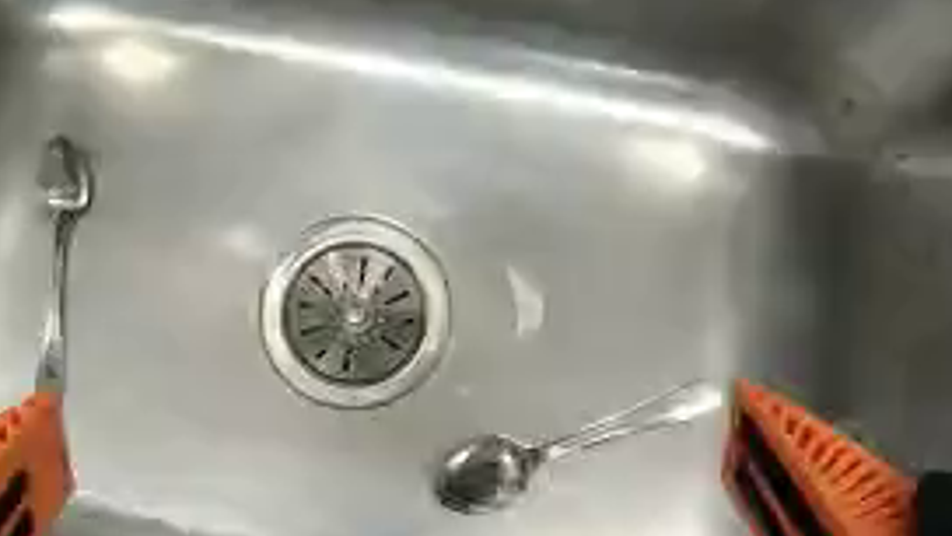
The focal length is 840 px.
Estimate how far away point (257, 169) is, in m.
0.514
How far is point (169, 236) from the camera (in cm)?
50.8
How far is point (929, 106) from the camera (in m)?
0.393
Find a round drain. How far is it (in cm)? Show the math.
Location: (362, 296)
Endpoints: (353, 218), (353, 404)
Size in pixels = 404 - 218 = 186 px
True size ≈ 11.0 cm
Distance = focal length · true size / size in pixels = 840 · 11.0 / 186 = 49.7 cm
